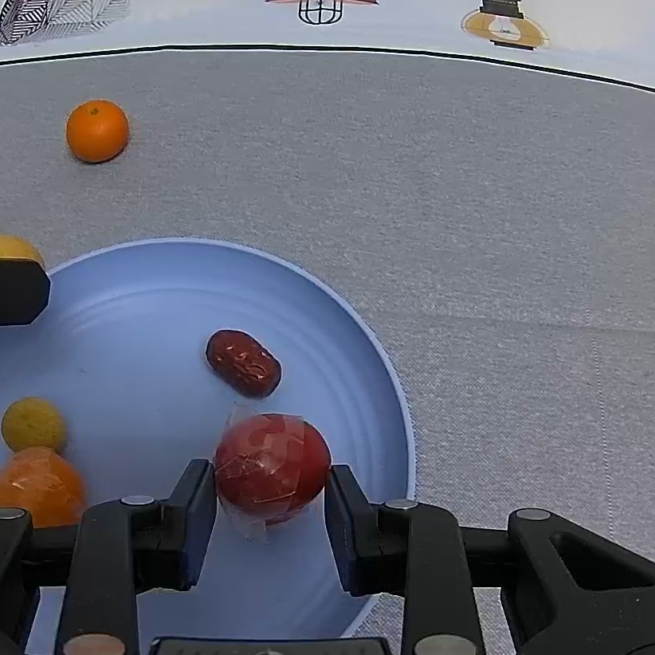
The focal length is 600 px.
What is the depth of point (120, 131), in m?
0.33
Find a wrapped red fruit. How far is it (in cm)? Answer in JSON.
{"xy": [273, 469], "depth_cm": 13.9}
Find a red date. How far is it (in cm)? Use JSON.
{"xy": [243, 363], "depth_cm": 23.8}
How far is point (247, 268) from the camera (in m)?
0.26
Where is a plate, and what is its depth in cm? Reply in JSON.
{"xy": [134, 290], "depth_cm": 26.8}
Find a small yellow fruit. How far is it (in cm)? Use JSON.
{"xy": [32, 423], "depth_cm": 22.7}
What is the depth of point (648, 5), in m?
0.36
